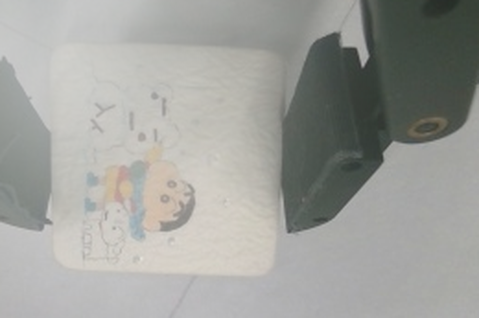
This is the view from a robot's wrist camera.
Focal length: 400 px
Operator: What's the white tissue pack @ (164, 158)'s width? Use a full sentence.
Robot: The physical width of the white tissue pack @ (164, 158) comes out to 5.4cm.
